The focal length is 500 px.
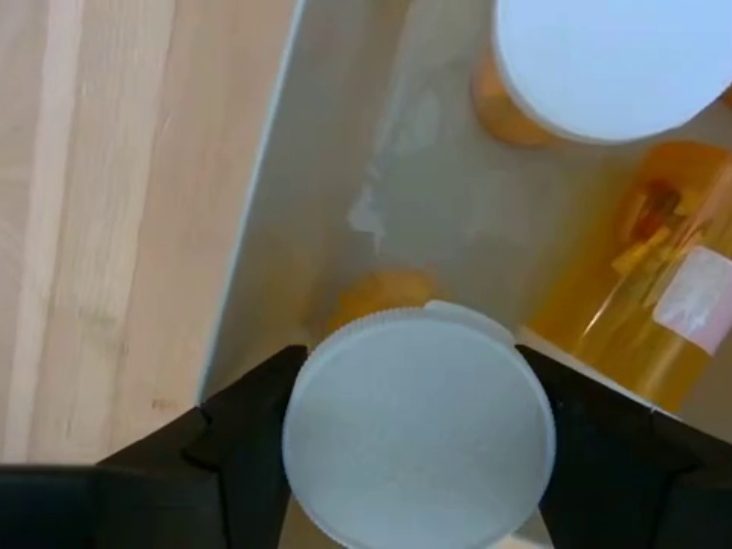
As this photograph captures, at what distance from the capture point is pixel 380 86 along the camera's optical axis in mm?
165

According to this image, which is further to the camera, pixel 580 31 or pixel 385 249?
pixel 385 249

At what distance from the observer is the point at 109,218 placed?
0.595ft

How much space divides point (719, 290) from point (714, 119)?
0.062 m

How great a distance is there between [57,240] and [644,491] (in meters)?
0.201

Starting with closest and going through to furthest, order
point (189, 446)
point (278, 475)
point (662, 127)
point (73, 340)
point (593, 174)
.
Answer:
point (189, 446) → point (278, 475) → point (662, 127) → point (593, 174) → point (73, 340)

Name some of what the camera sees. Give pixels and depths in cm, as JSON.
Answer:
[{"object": "pill bottle", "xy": [420, 420], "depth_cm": 8.4}]

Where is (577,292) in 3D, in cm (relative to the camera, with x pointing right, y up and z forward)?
(6.3, -0.5, 15.0)

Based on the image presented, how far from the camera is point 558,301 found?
0.157 m

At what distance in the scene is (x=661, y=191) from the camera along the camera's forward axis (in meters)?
0.142

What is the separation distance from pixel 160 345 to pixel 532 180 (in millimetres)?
149

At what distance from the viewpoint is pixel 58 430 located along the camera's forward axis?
19.8 cm

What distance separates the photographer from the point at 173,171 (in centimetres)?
17.6

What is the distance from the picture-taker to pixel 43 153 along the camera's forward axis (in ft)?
0.589

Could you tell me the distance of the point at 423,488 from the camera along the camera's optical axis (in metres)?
0.085

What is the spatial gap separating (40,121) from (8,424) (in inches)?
4.97

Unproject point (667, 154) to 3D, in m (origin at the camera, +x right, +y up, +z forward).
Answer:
(0.086, 0.034, 0.145)

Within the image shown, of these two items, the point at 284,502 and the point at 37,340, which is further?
the point at 37,340
